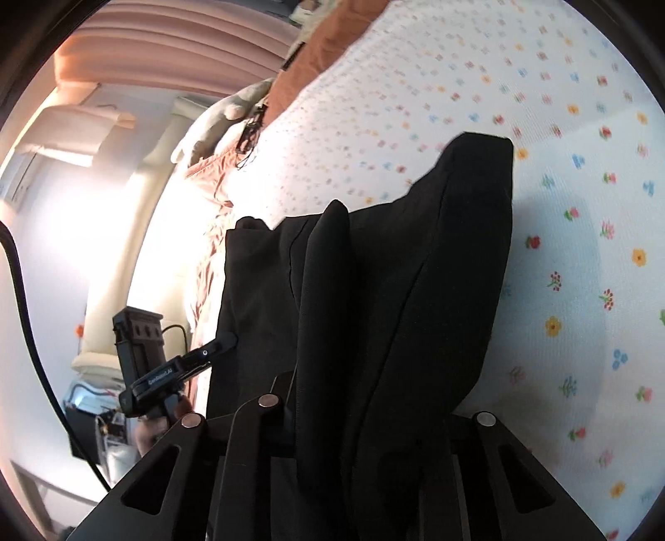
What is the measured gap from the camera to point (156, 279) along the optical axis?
1107mm

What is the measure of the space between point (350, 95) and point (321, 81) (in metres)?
0.197

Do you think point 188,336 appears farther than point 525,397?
Yes

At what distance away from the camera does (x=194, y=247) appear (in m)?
1.168

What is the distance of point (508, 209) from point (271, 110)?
72.8 cm

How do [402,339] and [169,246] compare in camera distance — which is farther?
[169,246]

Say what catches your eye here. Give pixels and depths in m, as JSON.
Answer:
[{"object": "black garment", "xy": [437, 271], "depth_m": 0.083}]

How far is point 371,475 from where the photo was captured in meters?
0.067

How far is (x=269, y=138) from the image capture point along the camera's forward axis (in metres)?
0.603

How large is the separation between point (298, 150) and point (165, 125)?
5.260 ft

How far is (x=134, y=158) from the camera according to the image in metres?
1.163

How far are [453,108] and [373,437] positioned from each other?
198 mm

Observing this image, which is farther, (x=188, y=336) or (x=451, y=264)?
(x=188, y=336)

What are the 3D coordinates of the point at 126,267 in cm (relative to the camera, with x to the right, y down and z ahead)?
(-113.2, -10.1, 104.8)

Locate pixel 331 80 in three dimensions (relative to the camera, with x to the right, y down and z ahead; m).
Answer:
(-0.009, -0.385, 0.366)

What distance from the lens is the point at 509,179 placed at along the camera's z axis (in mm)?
80

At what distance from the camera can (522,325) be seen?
3.13 inches

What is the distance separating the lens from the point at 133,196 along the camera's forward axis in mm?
1083
